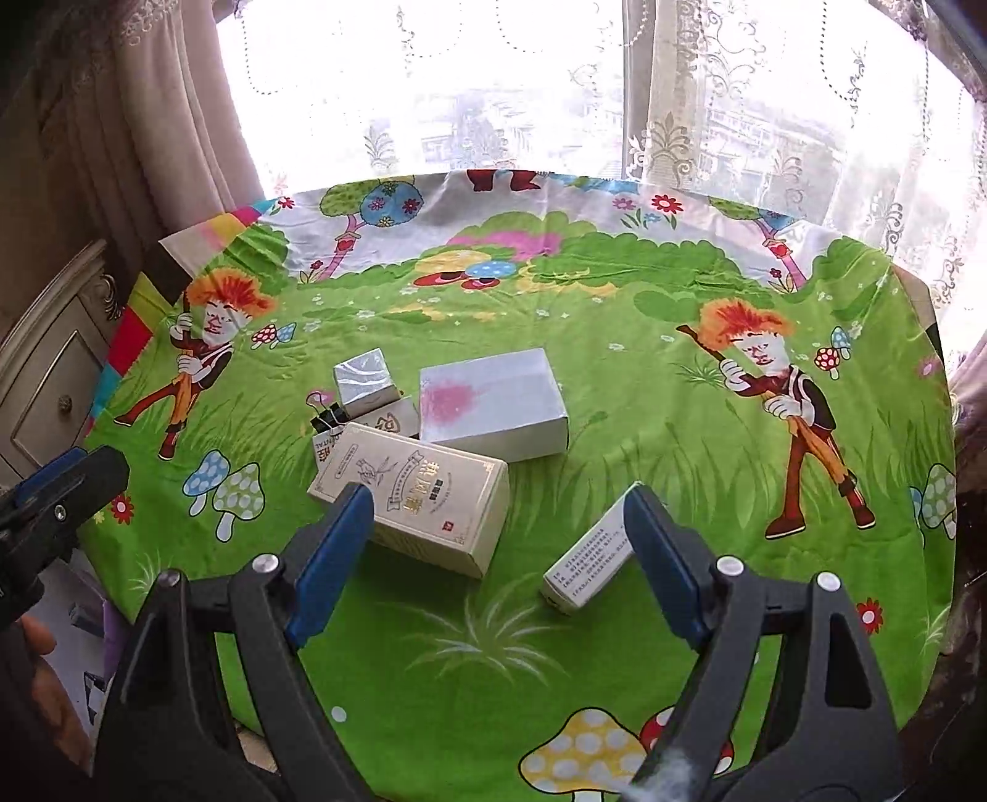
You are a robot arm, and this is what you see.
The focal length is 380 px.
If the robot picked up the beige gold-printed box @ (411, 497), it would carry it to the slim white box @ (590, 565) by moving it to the right in the frame.
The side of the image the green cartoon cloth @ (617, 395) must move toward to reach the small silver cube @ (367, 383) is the left.
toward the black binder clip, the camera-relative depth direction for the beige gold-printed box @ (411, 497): farther
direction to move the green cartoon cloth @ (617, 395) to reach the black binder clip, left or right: left
